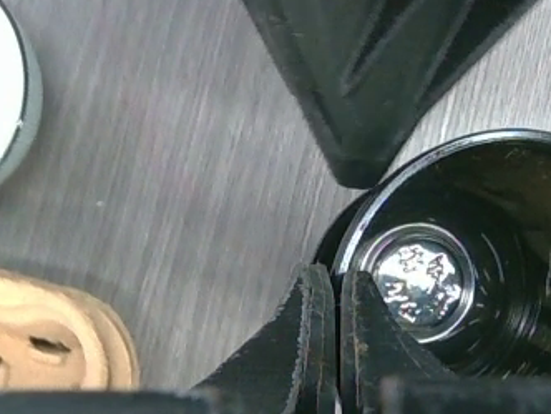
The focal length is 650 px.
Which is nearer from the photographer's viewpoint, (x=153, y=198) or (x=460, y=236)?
(x=460, y=236)

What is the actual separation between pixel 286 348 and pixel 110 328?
0.19 metres

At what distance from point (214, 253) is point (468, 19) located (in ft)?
0.68

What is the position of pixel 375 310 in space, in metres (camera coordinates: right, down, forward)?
(0.018, 0.018, 0.113)

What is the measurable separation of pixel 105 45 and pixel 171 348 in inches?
6.09

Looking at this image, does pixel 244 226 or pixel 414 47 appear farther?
pixel 244 226

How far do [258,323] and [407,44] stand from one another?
7.93 inches

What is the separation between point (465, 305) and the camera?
0.714 ft

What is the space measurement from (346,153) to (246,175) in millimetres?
165

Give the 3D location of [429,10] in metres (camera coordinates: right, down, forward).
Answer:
(0.034, -0.043, 0.141)

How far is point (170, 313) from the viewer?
0.33m

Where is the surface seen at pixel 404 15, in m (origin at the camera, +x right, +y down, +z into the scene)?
(0.028, -0.041, 0.138)

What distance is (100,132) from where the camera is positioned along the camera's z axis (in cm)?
33.7

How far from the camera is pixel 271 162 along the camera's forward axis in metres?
0.32

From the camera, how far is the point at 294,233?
12.55 inches

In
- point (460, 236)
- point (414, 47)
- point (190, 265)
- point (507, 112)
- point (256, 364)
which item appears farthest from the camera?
point (190, 265)

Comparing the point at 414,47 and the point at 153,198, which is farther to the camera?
the point at 153,198

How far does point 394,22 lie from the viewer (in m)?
0.14

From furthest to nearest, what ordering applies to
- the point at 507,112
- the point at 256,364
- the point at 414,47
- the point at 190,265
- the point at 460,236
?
1. the point at 190,265
2. the point at 507,112
3. the point at 460,236
4. the point at 414,47
5. the point at 256,364

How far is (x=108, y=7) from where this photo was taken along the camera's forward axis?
1.112 feet

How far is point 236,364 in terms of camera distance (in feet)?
0.30

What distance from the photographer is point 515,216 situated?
191mm
